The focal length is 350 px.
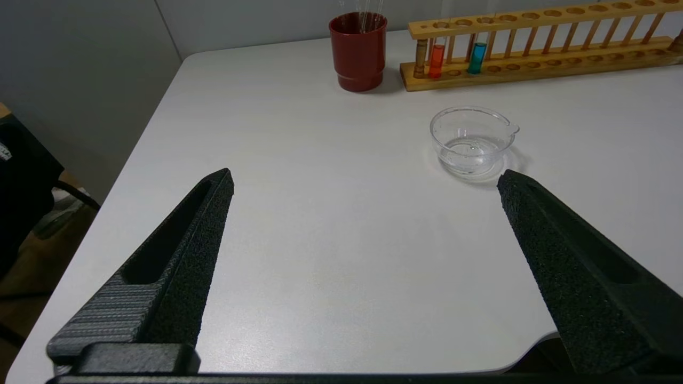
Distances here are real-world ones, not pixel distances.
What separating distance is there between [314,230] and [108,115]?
68.3 centimetres

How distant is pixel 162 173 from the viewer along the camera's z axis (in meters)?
0.433

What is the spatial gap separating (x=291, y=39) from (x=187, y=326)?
26.17 inches

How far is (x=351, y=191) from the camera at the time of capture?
0.380m

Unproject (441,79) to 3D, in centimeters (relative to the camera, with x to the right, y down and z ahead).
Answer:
(14.8, -15.8, 49.4)

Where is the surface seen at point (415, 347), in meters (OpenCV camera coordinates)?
(0.059, 0.121, 0.261)

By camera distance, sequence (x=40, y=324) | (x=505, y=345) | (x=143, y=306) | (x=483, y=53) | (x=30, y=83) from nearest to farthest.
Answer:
(x=143, y=306)
(x=505, y=345)
(x=40, y=324)
(x=483, y=53)
(x=30, y=83)

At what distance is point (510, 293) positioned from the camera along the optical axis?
283 millimetres

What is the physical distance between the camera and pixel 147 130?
0.500 metres

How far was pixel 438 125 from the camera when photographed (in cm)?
42.5

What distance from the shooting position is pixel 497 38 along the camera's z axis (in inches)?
22.38

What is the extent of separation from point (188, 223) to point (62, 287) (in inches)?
13.16

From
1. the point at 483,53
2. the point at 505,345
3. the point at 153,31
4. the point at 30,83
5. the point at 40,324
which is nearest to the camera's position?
the point at 505,345

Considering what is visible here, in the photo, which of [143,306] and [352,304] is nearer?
[143,306]

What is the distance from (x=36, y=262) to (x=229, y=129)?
4.111 ft

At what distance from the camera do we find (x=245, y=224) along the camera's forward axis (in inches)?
14.25

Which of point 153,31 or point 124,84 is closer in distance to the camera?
point 153,31

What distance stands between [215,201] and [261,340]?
0.685ft

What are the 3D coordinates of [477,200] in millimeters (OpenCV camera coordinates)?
(143, 12, 354)

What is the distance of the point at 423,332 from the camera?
0.269 m

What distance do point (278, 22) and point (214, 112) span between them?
24.7cm

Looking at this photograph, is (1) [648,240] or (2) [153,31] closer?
(1) [648,240]

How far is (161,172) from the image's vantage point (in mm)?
435
